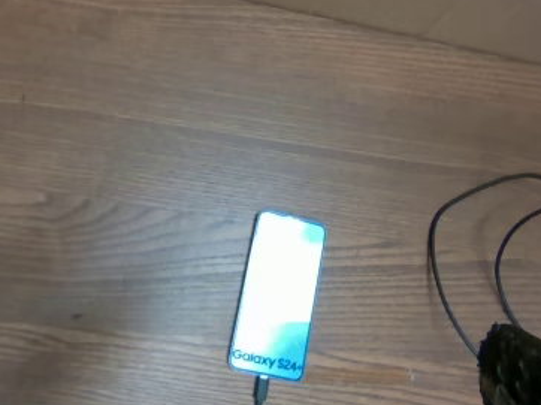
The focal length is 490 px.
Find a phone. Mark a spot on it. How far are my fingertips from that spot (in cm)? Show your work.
Where the fingertips would meet: pixel (210, 353), depth ≈ 9.5 cm
Phone: pixel (281, 277), depth ≈ 49.1 cm
Ahead = object depth - fingertip depth = 49.1 - 9.5 = 39.6 cm
Right of the fingertips ≈ 6.8 cm
Down from the fingertips ≈ 6.3 cm
Total distance = √(ahead² + right² + down²) = √(39.6² + 6.8² + 6.3²) = 40.7 cm
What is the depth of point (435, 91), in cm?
58.7
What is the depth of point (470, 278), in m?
0.541
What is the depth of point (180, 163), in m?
0.503
